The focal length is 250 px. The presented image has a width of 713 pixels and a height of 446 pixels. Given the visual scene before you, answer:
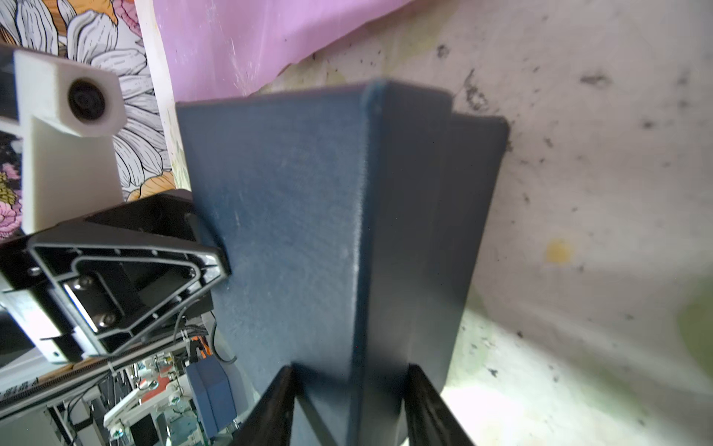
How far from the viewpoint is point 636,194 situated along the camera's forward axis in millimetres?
70

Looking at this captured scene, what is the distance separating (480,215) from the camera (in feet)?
0.315

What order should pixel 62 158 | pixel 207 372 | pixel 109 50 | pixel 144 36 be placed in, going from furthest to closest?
1. pixel 207 372
2. pixel 109 50
3. pixel 144 36
4. pixel 62 158

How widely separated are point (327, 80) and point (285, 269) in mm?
117

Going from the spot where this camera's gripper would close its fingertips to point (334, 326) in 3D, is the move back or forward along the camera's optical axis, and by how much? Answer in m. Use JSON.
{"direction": "back", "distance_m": 0.027}

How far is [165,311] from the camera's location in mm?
133

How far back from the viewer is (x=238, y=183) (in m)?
0.095

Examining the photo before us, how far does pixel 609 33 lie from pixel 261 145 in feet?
0.331

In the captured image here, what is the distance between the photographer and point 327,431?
0.271 feet

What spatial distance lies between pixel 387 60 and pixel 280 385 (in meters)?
0.133

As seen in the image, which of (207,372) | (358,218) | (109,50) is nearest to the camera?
(358,218)

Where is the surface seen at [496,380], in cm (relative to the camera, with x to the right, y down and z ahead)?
(6.7, 6.1, 11.3)

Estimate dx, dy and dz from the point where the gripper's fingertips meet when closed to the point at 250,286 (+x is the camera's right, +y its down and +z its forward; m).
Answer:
(-0.042, -0.030, 0.014)

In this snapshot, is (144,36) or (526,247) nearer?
(526,247)

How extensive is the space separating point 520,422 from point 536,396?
17 millimetres

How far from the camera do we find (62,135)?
0.427ft

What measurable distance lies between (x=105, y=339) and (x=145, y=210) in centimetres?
7.4

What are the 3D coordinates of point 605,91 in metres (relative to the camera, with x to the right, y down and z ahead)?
(0.072, -0.038, 0.070)

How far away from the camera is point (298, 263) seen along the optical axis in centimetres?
7.5

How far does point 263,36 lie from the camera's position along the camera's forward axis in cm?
18.2

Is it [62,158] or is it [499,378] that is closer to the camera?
[499,378]

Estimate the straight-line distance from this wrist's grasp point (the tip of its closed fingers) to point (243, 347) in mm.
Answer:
72

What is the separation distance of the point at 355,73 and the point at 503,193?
0.305 feet

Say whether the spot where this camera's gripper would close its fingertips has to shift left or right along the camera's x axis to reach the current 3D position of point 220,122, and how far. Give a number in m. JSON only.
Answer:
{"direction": "left", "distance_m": 0.049}

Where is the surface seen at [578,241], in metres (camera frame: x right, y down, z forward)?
(0.075, 0.001, 0.082)

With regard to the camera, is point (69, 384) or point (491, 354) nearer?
point (491, 354)

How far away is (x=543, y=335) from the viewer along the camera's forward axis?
95 mm
